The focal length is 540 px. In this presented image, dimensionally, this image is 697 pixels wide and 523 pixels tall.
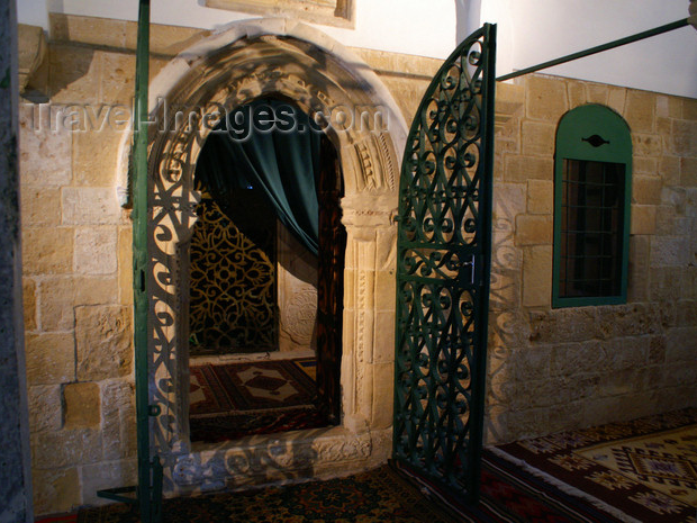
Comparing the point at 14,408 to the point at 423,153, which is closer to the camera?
the point at 14,408

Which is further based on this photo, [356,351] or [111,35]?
[356,351]

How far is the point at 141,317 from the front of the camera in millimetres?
2052

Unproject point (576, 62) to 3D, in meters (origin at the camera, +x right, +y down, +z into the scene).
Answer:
(1.52, -1.33, 3.60)

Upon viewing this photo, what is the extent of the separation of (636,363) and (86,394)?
365cm

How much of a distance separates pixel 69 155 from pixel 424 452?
2261mm

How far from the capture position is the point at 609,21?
12.0 feet

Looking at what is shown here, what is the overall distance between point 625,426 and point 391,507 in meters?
2.12

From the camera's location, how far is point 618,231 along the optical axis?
3929 millimetres

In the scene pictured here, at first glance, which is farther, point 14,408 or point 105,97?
point 105,97

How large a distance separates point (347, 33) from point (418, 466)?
7.68 ft

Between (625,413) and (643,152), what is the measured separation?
75.3 inches

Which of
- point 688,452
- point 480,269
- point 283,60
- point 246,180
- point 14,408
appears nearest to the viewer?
point 14,408

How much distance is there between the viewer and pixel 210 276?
18.8ft

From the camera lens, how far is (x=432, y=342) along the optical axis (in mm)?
2762

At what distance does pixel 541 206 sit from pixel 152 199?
7.83 feet

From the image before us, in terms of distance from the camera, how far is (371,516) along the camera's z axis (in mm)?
2617

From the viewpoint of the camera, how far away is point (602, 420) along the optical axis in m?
3.88

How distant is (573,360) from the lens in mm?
3712

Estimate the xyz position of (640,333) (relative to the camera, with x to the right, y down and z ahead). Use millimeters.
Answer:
(2152, 531, 3974)

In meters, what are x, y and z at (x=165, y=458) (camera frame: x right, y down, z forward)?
(-0.92, 0.99, 2.73)

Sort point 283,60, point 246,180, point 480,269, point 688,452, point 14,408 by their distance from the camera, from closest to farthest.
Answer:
1. point 14,408
2. point 480,269
3. point 283,60
4. point 688,452
5. point 246,180

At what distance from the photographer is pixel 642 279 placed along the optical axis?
3.96m
